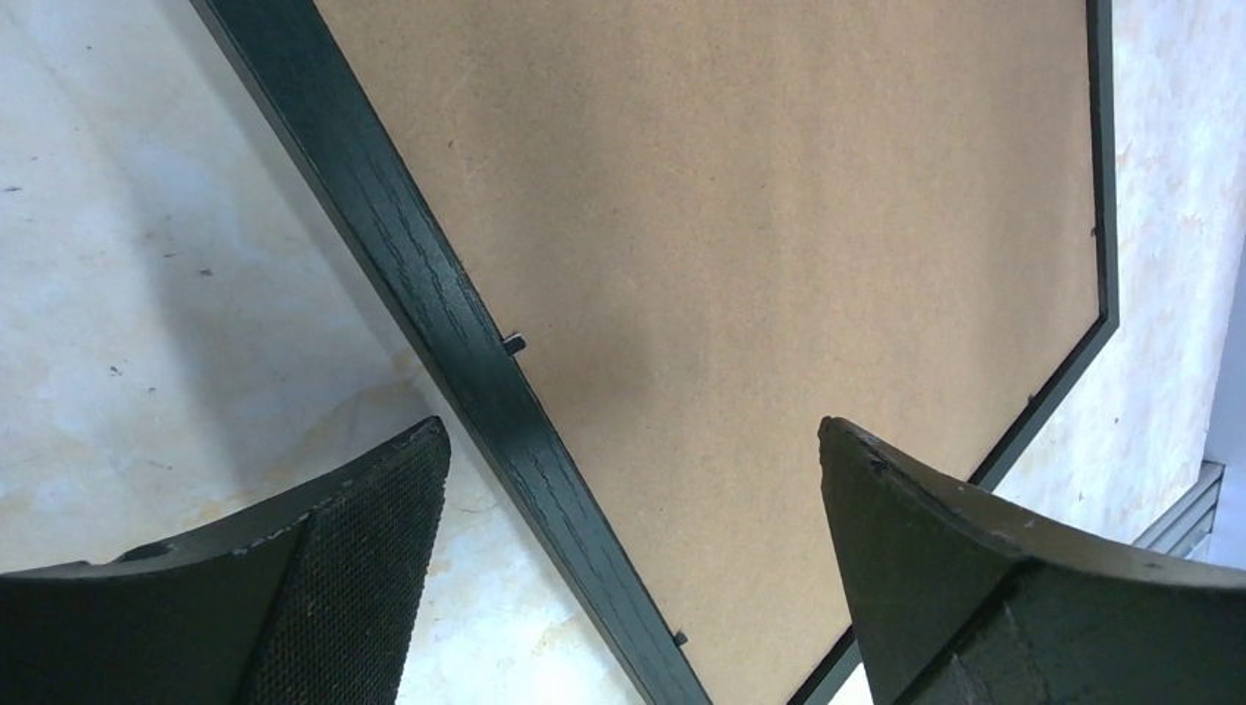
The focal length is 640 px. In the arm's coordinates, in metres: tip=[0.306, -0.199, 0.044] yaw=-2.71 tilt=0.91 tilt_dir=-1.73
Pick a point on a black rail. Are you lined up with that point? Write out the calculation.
Black rail: pixel (484, 382)
Where the gripper would land, going straight down: (575, 411)
Gap right in the picture ~ -0.027 m
Gap up in the picture ~ 0.011 m
Picture right, in the arm's axes = (cos(yaw), sin(yaw)) = (cos(-2.71), sin(-2.71)) = (-0.908, -0.418)
Picture up, in the arm's axes = (-sin(yaw), cos(yaw)) = (0.418, -0.908)
Move = gap right * picture right + gap up * picture up = -0.027 * (-0.908, -0.418) + 0.011 * (0.418, -0.908) = (0.029, 0.001) m
New position = tip + move = (0.306, -0.199) + (0.029, 0.001) = (0.335, -0.198) m
Length of the move = sqrt(0.029**2 + 0.001**2) = 0.029 m
Lined up (within 0.02 m)? 0.029 >= 0.02, so no
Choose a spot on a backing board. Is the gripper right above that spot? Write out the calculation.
Backing board: pixel (764, 221)
Where the gripper would land, going straight down: (575, 411)
Gap right in the picture ~ 0.068 m
Gap up in the picture ~ 0.052 m
Picture right, in the arm's axes = (cos(yaw), sin(yaw)) = (cos(-2.71), sin(-2.71)) = (-0.908, -0.418)
Picture up, in the arm's axes = (-sin(yaw), cos(yaw)) = (0.418, -0.908)
Move = gap right * picture right + gap up * picture up = 0.068 * (-0.908, -0.418) + 0.052 * (0.418, -0.908) = (-0.040, -0.076) m
New position = tip + move = (0.306, -0.199) + (-0.040, -0.076) = (0.266, -0.275) m
Length of the move = sqrt((-0.040)**2 + (-0.076)**2) = 0.086 m
Lined up (within 0.02 m)? 0.086 >= 0.02, so no
